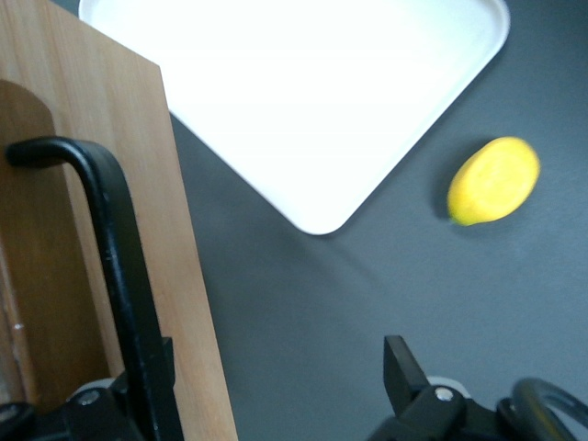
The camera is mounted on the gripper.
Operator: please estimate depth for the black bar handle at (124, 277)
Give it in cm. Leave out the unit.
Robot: 11
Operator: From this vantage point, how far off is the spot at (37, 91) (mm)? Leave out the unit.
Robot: 137
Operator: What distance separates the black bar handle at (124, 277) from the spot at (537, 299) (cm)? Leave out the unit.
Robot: 36
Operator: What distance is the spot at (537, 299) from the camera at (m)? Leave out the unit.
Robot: 0.33
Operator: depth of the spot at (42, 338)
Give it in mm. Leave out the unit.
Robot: 120
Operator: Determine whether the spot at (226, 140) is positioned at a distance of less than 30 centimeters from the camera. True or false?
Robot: false
